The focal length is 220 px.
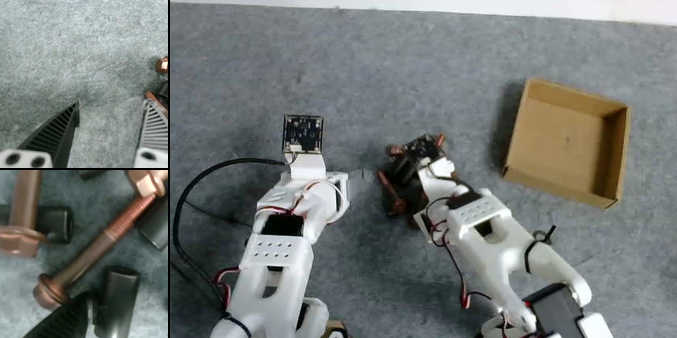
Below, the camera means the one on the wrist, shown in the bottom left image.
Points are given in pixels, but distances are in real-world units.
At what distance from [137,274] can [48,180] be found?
61 mm

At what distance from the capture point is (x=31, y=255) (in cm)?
9.4

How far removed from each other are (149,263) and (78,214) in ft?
0.140

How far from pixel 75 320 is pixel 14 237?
0.140ft

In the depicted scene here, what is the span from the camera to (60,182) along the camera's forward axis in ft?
0.356

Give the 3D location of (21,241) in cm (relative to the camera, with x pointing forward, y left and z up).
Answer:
(9.1, 2.4, 0.5)

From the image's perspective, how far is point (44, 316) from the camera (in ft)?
0.402

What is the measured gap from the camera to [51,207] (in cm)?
10.2

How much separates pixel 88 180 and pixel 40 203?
26 millimetres

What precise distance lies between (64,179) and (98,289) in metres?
0.057

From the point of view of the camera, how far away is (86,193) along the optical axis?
10.8cm

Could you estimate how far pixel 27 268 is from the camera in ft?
0.386

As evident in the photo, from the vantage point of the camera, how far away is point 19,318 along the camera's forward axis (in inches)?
4.87

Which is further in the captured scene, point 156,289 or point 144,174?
point 156,289

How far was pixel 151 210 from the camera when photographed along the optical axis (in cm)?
9.8

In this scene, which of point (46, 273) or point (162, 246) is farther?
point (46, 273)

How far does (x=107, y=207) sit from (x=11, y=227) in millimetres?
45

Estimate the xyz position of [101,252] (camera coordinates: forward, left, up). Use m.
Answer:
(0.105, -0.008, 0.001)

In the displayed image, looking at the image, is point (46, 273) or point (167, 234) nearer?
point (167, 234)

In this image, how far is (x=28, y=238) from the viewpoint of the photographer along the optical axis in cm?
9.2

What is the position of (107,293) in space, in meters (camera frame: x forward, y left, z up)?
(0.104, -0.011, -0.018)
